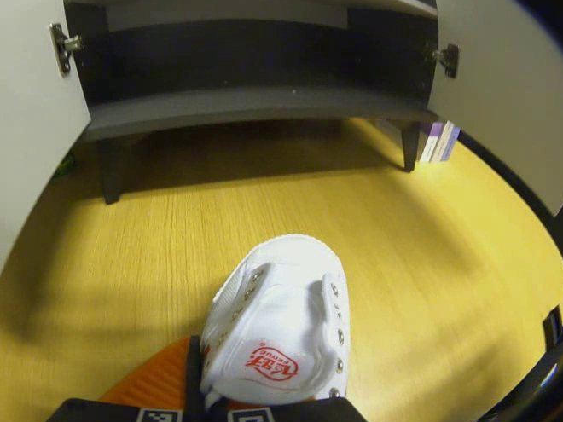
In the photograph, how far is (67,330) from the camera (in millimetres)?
167

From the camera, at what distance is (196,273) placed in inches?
9.61

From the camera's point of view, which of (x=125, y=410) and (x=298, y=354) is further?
(x=298, y=354)

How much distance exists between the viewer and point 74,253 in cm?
22.6

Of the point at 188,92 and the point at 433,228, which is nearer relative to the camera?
the point at 188,92

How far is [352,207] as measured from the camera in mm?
344

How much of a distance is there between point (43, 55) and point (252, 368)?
261 millimetres

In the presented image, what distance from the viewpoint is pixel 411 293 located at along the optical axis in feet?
0.853

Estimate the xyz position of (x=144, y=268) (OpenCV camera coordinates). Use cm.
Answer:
(-13.0, 6.5, 23.6)

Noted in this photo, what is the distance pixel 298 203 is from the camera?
334 mm

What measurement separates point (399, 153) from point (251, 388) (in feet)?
1.638

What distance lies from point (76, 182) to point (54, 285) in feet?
0.606

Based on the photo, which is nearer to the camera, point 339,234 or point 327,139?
point 339,234

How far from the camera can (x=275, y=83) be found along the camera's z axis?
325 millimetres

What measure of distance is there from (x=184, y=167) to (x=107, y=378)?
30.8 cm

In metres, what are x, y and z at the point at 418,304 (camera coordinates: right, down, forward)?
(0.154, 0.109, 0.251)

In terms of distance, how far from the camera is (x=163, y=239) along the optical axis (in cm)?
26.5
